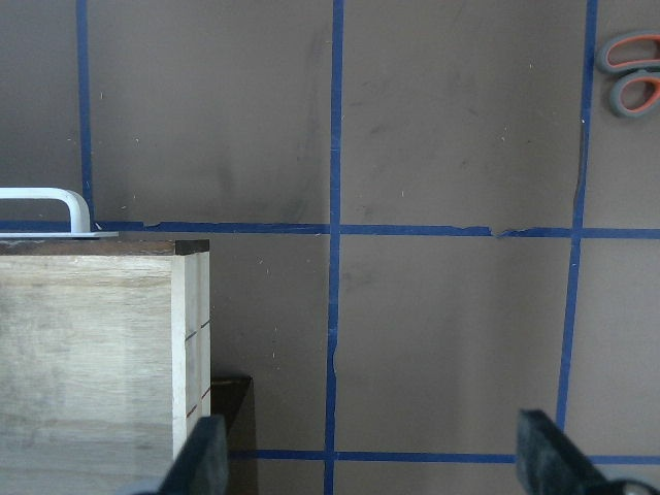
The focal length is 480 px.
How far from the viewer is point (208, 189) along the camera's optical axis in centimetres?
46.8

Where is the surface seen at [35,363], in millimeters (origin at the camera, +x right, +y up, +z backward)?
(-226, -87, -364)

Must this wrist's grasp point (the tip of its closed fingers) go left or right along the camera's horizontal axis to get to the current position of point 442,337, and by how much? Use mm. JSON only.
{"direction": "right", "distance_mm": 100}

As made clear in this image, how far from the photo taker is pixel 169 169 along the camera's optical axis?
0.47m

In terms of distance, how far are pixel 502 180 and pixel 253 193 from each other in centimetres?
24.2

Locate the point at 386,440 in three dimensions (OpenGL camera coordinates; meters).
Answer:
(0.057, -0.199, -0.498)

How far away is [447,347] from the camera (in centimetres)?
48.4

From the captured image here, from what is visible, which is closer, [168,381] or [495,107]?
[168,381]

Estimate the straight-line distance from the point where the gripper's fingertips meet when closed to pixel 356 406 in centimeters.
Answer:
35.0

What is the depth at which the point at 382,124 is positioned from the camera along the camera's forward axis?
1.499 ft

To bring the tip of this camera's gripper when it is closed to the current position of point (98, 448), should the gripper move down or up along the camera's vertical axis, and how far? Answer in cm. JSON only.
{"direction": "down", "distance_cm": 9.5}

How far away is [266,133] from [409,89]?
0.467 ft

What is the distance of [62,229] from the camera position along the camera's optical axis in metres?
0.47

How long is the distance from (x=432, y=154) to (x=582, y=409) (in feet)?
1.00

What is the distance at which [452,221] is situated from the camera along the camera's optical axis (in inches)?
18.43

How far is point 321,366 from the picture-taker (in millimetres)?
489

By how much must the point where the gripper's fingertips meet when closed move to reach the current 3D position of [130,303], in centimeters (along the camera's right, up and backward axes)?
(-16.4, 1.7, -20.1)

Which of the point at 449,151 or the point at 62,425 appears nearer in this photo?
the point at 62,425

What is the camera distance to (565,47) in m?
0.45

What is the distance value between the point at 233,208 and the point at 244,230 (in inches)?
0.94

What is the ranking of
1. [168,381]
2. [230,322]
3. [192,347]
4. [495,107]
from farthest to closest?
[230,322] → [495,107] → [168,381] → [192,347]

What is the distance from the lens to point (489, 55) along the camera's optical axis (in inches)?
17.61

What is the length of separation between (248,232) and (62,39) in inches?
9.91

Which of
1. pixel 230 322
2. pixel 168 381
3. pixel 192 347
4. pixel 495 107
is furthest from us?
pixel 230 322

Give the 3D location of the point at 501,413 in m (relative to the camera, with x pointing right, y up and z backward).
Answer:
(0.176, -0.169, -0.493)

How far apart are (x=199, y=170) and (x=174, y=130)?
4.4cm
